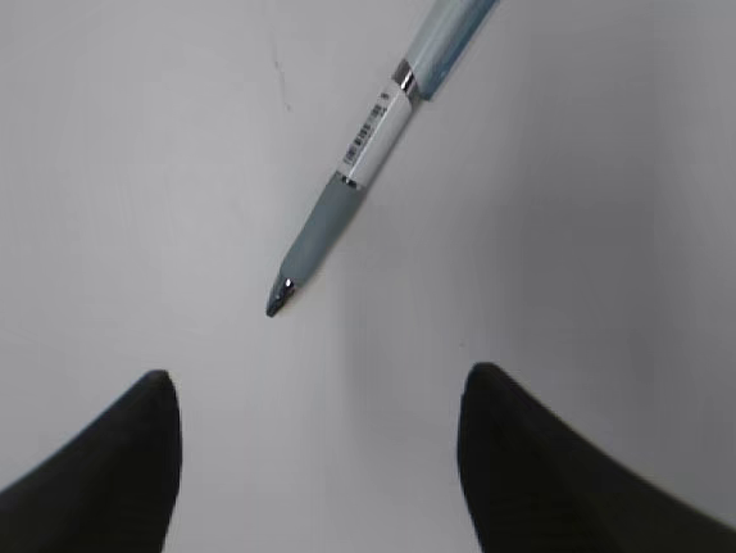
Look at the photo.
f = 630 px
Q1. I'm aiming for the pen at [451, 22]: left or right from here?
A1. right

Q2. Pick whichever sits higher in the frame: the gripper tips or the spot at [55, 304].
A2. the spot at [55, 304]

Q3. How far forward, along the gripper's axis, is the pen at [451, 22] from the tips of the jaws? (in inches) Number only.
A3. 4.1

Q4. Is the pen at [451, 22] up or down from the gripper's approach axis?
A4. up

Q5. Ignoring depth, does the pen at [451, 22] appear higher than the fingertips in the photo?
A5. yes

